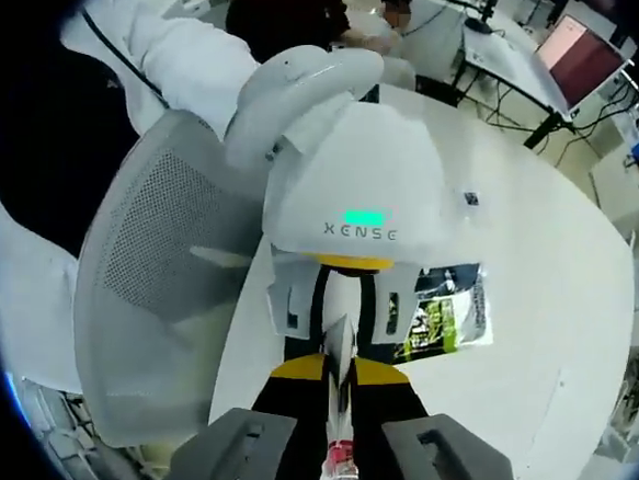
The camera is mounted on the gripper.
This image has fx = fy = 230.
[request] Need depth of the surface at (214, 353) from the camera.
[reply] 0.299 m
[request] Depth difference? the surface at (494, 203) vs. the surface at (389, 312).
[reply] 0.170 m
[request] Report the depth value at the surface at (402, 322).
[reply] 0.126 m
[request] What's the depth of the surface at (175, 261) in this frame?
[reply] 0.245 m
